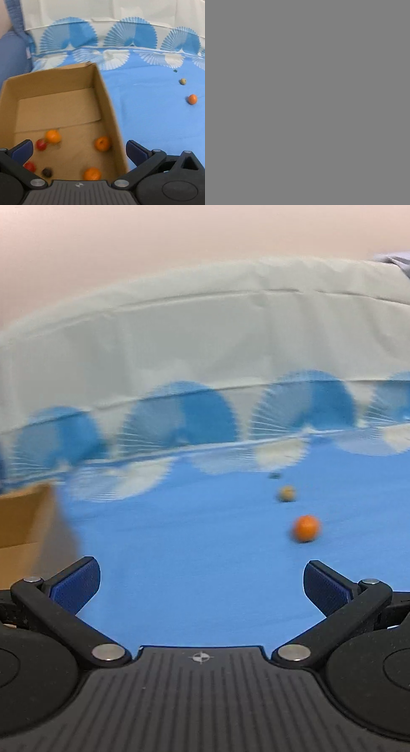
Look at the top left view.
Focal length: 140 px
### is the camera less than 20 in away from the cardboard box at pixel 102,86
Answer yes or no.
Yes

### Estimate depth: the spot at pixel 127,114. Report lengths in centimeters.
Approximately 45.0 cm

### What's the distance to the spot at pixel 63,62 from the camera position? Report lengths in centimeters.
Approximately 60.7 cm

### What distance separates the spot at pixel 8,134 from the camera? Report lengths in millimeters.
Approximately 322 mm

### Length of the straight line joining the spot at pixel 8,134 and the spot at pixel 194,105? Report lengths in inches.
Approximately 25.2 in

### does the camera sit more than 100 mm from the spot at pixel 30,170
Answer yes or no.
Yes

